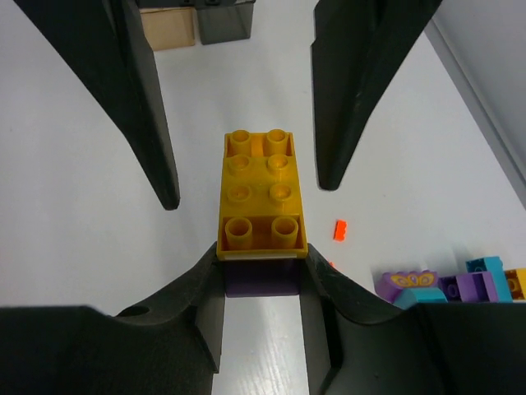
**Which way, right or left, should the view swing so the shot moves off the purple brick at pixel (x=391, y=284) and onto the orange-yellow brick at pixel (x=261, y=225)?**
left

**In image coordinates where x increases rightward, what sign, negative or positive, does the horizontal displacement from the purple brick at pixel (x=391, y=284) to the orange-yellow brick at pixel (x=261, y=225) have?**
negative

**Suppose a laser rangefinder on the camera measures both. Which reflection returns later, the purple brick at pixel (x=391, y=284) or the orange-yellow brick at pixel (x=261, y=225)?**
the purple brick

